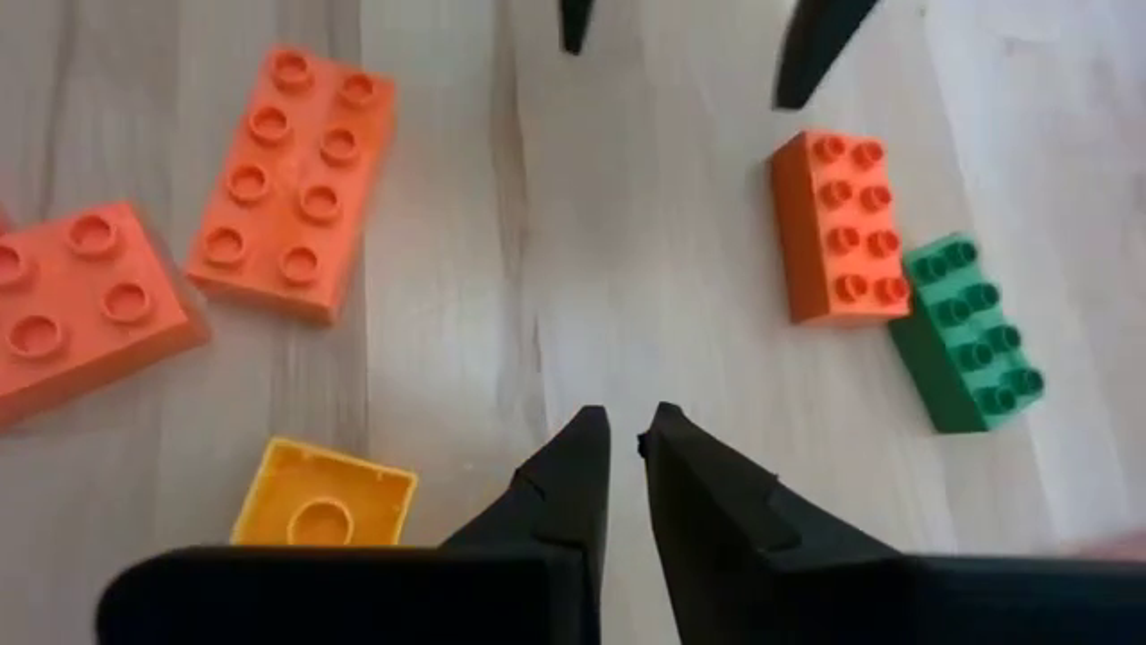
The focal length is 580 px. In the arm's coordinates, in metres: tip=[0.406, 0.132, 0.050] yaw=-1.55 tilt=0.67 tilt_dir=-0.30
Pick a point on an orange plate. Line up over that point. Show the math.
Orange plate: pixel (97, 314)
Where the gripper would land: (563, 444)
Gap right in the picture: about -0.106 m
Gap up in the picture: about 0.023 m
Picture right, in the arm's axes = (cos(yaw), sin(yaw)) = (cos(-1.55), sin(-1.55)) = (0.021, -1.000)
Picture up, in the arm's axes = (-sin(yaw), cos(yaw)) = (1.000, 0.021)
Move = gap right * picture right + gap up * picture up = -0.106 * (0.021, -1.000) + 0.023 * (1.000, 0.021) = (0.021, 0.106) m
New position = tip + move = (0.406, 0.132) + (0.021, 0.106) = (0.427, 0.238) m
Distance to move = sqrt(0.021^2 + 0.106^2) = 0.108 m
Already lined up (within 0.02 m)? 0.108 >= 0.02, so no
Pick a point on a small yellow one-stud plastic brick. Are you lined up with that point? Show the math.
Small yellow one-stud plastic brick: pixel (328, 500)
Where the gripper would land: (563, 444)
Gap right in the picture: about -0.056 m
Gap up in the picture: about -0.014 m
Picture right, in the arm's axes = (cos(yaw), sin(yaw)) = (cos(-1.55), sin(-1.55)) = (0.021, -1.000)
Picture up, in the arm's axes = (-sin(yaw), cos(yaw)) = (1.000, 0.021)
Move = gap right * picture right + gap up * picture up = -0.056 * (0.021, -1.000) + (-0.014) * (1.000, 0.021) = (-0.015, 0.056) m
New position = tip + move = (0.406, 0.132) + (-0.015, 0.056) = (0.391, 0.188) m
Distance to move = sqrt((-0.015)^2 + 0.056^2) = 0.058 m
Lined up (within 0.02 m)? 0.058 >= 0.02, so no
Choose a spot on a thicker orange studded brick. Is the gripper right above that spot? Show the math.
Thicker orange studded brick: pixel (276, 242)
Where the gripper would land: (563, 444)
Gap right in the picture: about -0.074 m
Gap up in the picture: about 0.043 m
Picture right, in the arm's axes = (cos(yaw), sin(yaw)) = (cos(-1.55), sin(-1.55)) = (0.021, -1.000)
Picture up, in the arm's axes = (-sin(yaw), cos(yaw)) = (1.000, 0.021)
Move = gap right * picture right + gap up * picture up = -0.074 * (0.021, -1.000) + 0.043 * (1.000, 0.021) = (0.041, 0.075) m
New position = tip + move = (0.406, 0.132) + (0.041, 0.075) = (0.447, 0.207) m
Distance to move = sqrt(0.041^2 + 0.075^2) = 0.085 m
Lined up (within 0.02 m)? 0.085 >= 0.02, so no
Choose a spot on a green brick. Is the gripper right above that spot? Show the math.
Green brick: pixel (957, 339)
Where the gripper would land: (563, 444)
Gap right in the picture: about 0.132 m
Gap up in the picture: about 0.035 m
Picture right, in the arm's axes = (cos(yaw), sin(yaw)) = (cos(-1.55), sin(-1.55)) = (0.021, -1.000)
Picture up, in the arm's axes = (-sin(yaw), cos(yaw)) = (1.000, 0.021)
Move = gap right * picture right + gap up * picture up = 0.132 * (0.021, -1.000) + 0.035 * (1.000, 0.021) = (0.038, -0.131) m
New position = tip + move = (0.406, 0.132) + (0.038, -0.131) = (0.444, 0.001) m
Distance to move = sqrt(0.038^2 + (-0.131)^2) = 0.136 m
Lined up (within 0.02 m)? 0.136 >= 0.02, so no
